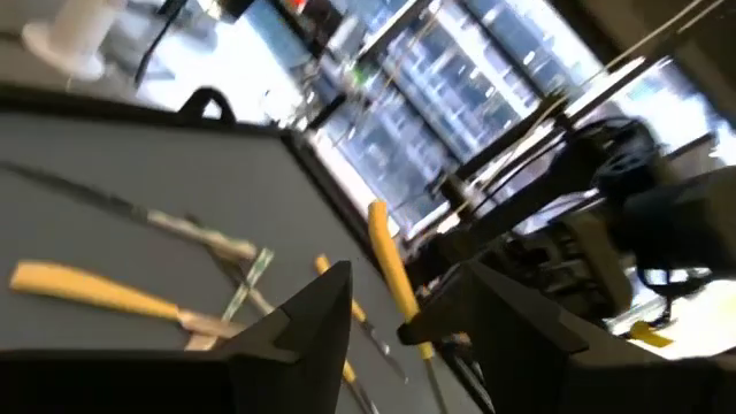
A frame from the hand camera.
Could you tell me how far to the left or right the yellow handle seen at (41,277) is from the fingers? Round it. I'd say 9 in to the left.
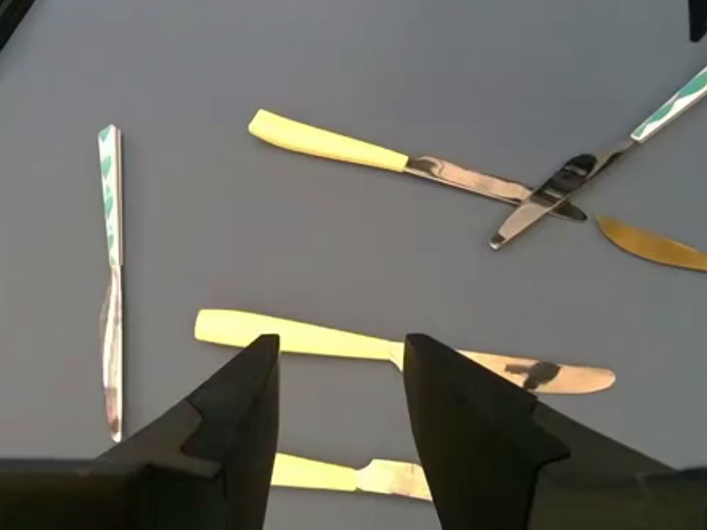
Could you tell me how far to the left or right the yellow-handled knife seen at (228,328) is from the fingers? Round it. I'd say 2 in to the left.
